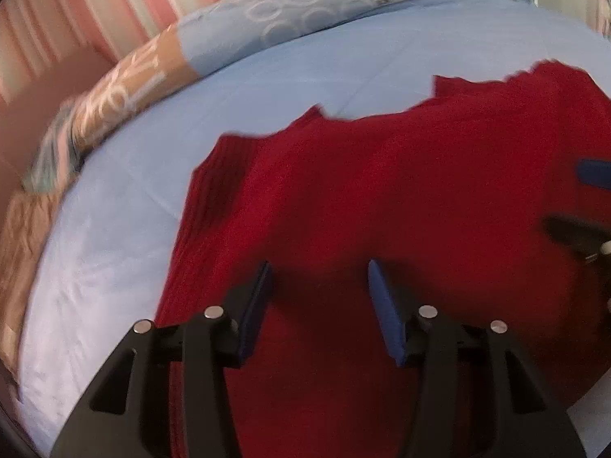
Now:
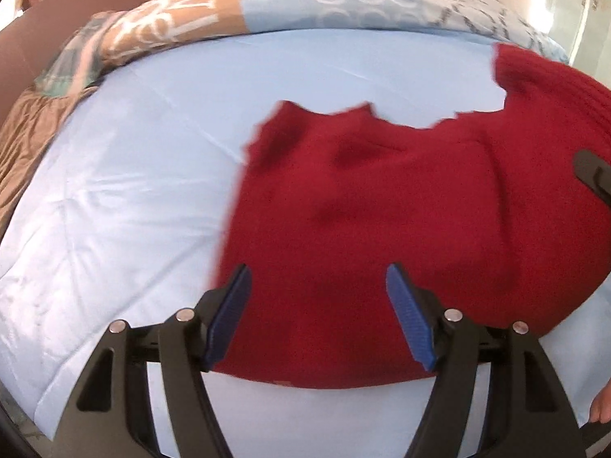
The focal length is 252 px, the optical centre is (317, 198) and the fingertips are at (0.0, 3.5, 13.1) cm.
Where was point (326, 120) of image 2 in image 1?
[272, 140]
